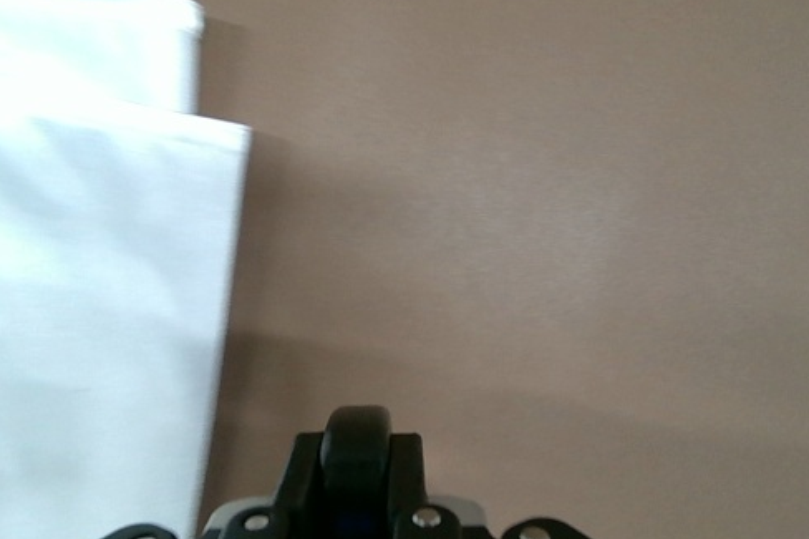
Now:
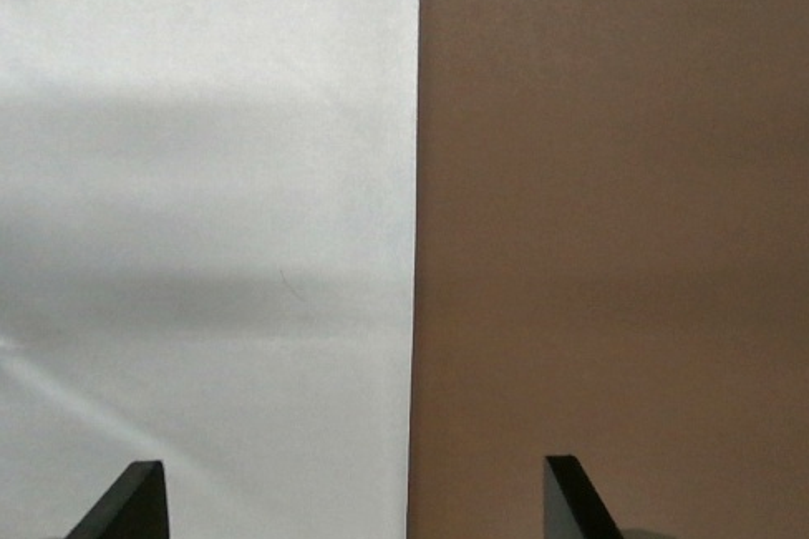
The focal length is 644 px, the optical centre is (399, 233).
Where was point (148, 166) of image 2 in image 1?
out of view
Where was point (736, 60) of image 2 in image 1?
out of view
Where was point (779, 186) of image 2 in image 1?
out of view
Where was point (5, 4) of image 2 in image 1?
out of view
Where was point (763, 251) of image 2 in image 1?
out of view
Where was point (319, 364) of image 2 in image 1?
out of view
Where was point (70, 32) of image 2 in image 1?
out of view
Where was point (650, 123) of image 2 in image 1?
out of view
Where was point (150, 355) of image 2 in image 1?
out of view
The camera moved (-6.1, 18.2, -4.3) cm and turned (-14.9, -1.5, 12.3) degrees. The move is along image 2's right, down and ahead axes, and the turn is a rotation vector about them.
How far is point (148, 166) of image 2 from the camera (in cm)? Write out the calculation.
In image 1: out of view, so can't triangulate
Depth ~ 31.9 cm
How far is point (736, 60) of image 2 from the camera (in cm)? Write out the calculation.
In image 1: out of view, so can't triangulate
Depth ~ 32.8 cm
